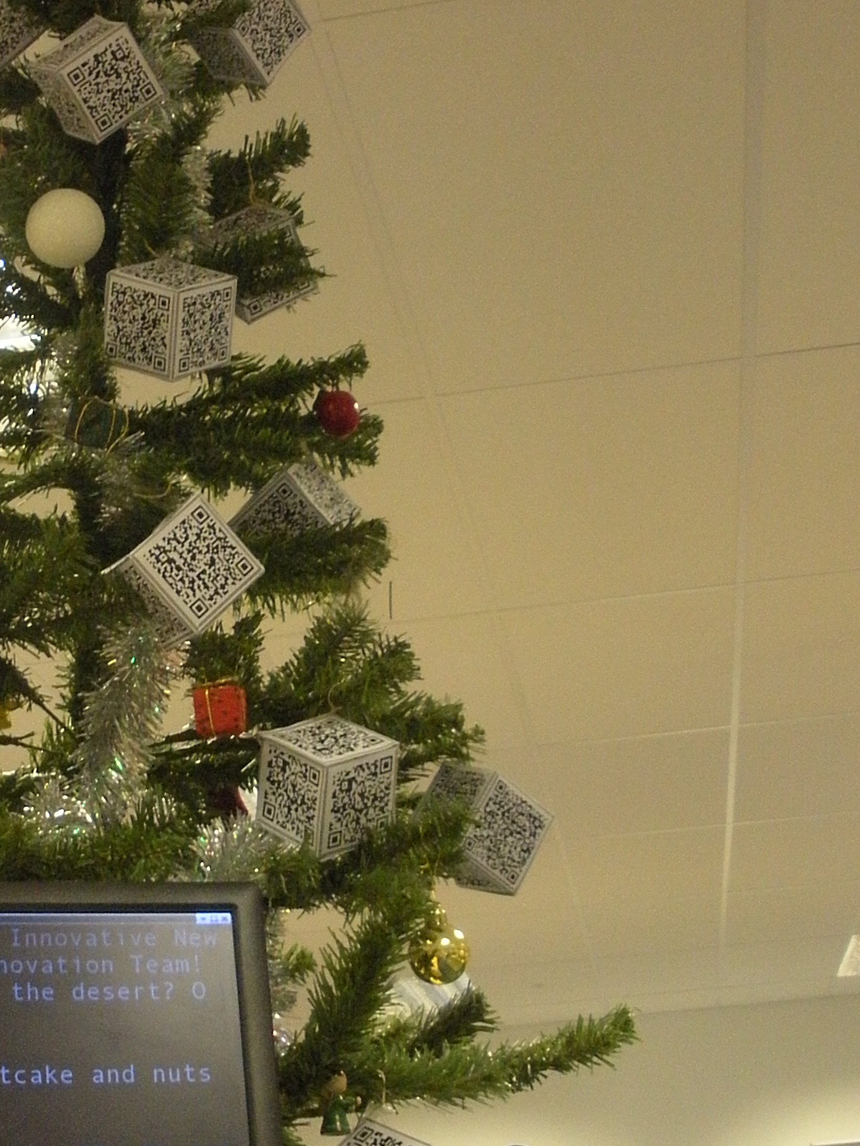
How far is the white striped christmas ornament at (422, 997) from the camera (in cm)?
136.0
